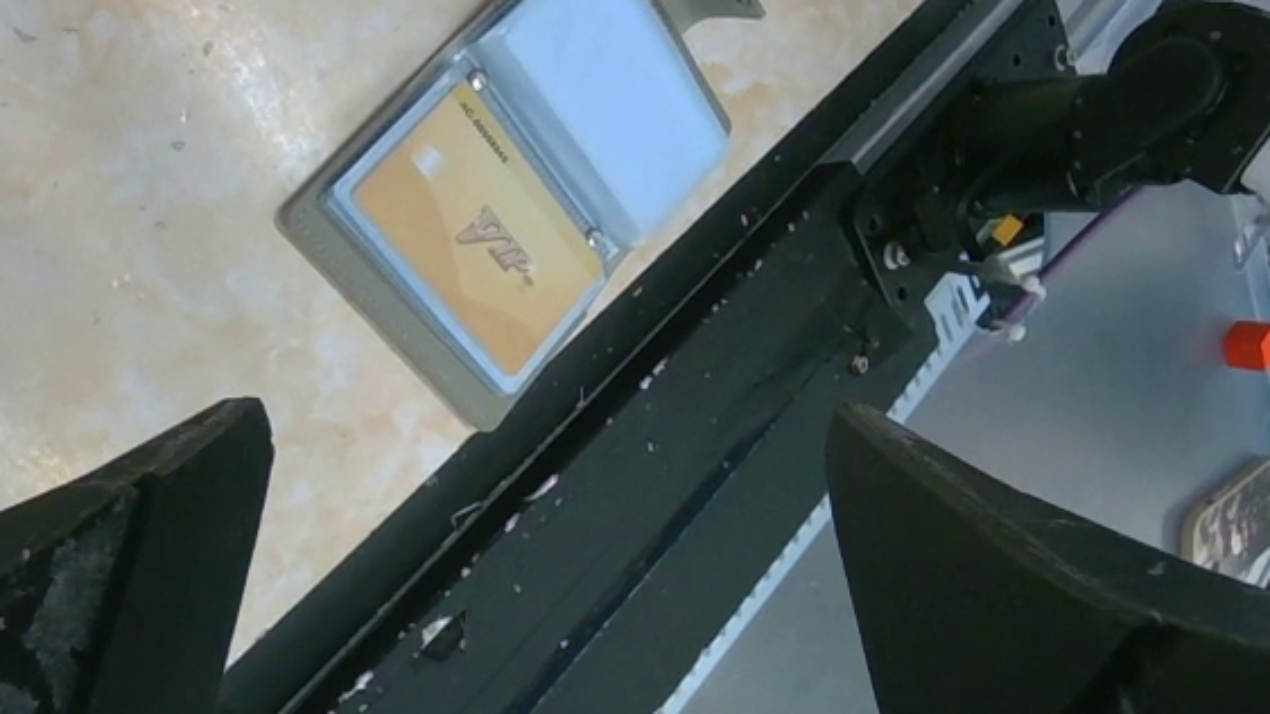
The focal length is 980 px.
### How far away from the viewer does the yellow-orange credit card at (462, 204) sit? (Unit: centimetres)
Roughly 31.4 centimetres

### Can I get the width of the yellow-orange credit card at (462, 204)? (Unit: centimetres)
Roughly 5.4 centimetres

